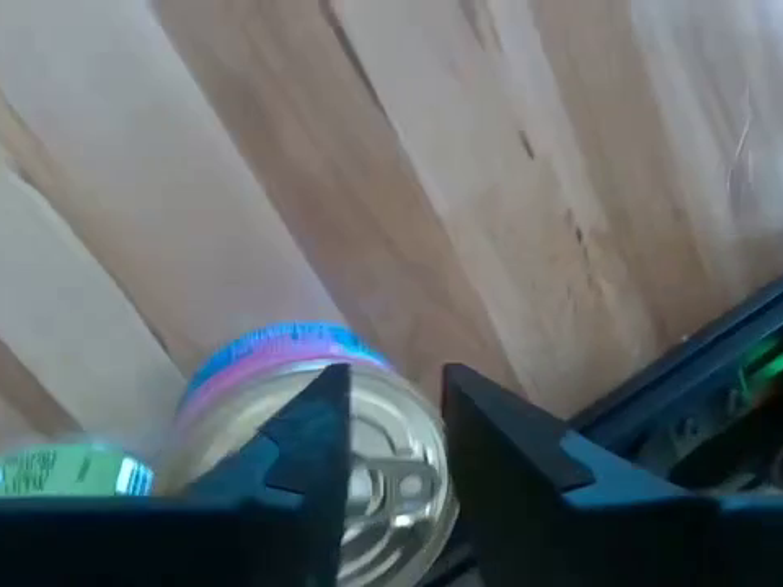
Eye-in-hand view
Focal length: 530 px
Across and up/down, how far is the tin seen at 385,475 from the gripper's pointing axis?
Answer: In the gripper's own frame, pointing the fingers straight at the tin seen at 385,475 calls for a shift of 0.2 centimetres left and 4.4 centimetres down.
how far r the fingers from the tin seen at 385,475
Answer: I estimate 5.1 centimetres.
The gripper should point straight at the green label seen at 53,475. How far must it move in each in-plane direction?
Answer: The offset is 9.6 centimetres left and 4.4 centimetres down.
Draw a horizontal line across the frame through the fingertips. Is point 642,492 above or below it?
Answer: In the frame, point 642,492 is below the fingertips.
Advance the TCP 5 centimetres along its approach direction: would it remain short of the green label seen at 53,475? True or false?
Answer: False.
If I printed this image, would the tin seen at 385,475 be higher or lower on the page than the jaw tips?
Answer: In the image, the tin seen at 385,475 appears lower than the jaw tips.
